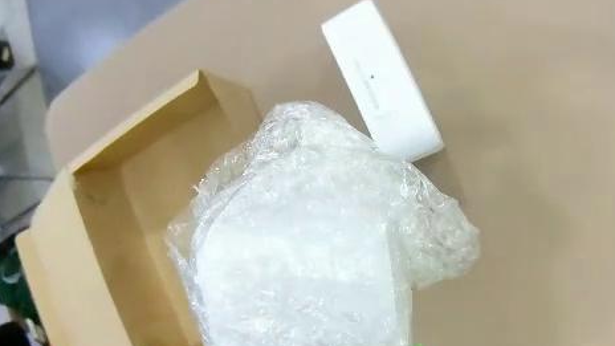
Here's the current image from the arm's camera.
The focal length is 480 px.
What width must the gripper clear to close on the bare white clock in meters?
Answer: Around 0.049 metres.
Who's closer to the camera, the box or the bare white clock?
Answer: The bare white clock.
